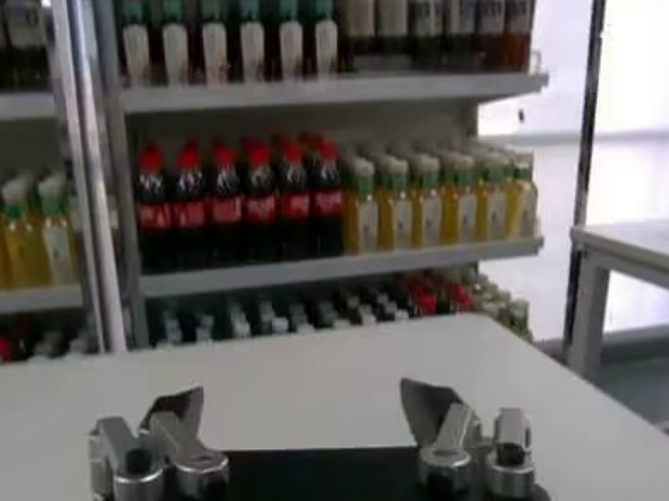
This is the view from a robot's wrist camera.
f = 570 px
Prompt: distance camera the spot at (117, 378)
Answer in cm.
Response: It's 53.2 cm away.

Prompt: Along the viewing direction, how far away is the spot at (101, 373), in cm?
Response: 54.4 cm.

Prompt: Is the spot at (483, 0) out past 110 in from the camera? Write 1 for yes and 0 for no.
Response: 0

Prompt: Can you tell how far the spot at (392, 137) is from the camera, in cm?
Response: The camera is 154.5 cm from the spot at (392, 137).

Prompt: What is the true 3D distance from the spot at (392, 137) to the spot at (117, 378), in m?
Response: Roughly 1.156 m in a straight line.

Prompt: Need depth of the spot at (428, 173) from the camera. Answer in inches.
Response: The camera is 47.9 in from the spot at (428, 173).

